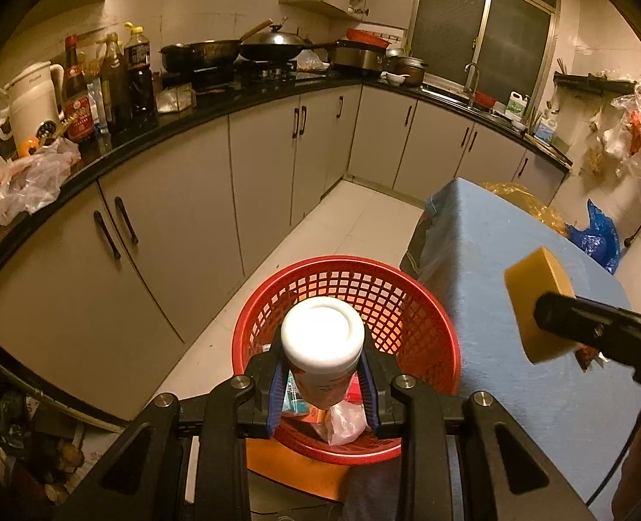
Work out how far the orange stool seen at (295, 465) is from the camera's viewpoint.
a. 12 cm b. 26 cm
b.

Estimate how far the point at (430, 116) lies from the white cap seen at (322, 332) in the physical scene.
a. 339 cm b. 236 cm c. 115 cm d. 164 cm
d.

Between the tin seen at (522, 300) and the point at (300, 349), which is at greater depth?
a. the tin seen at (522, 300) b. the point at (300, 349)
a.

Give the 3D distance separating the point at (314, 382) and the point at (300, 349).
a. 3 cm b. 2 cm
b.

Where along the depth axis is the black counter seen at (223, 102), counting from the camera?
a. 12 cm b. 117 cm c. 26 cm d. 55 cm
d.

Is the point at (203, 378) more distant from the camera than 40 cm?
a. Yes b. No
a.

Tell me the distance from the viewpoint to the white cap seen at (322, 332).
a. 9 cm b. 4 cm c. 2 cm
a.

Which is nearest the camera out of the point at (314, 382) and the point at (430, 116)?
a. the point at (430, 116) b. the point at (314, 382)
b.

